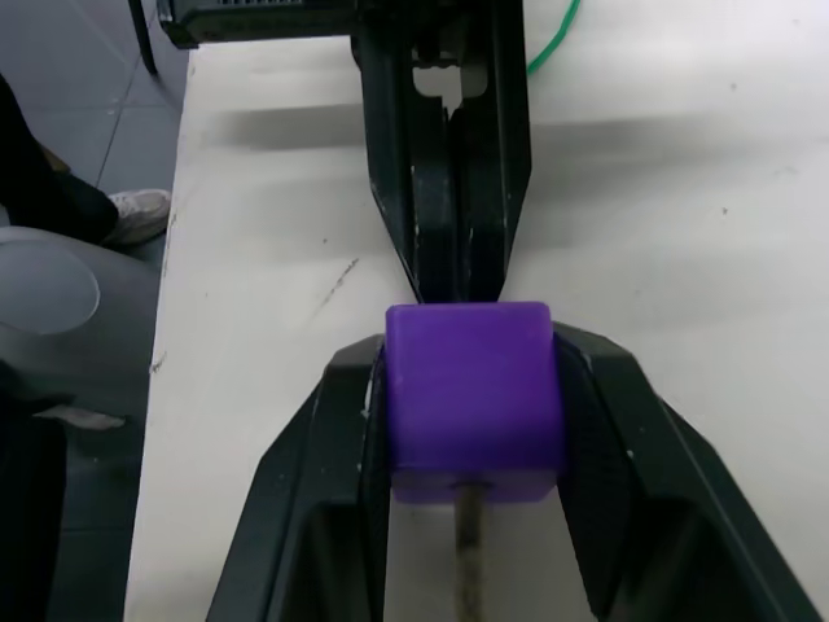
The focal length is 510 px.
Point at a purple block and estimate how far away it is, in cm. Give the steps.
Location: (470, 368)
Endpoints: (471, 303), (477, 481)
Size in pixels = sqrt((477 - 471)^2 + (481 - 303)^2) = 178 px
Actual size ≈ 2.8 cm
Depth = focal length * actual size / size in pixels = 510 * 2.8 / 178 = 8.0 cm
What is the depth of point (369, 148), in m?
0.105
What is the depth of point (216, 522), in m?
0.096
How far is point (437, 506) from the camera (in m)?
0.094
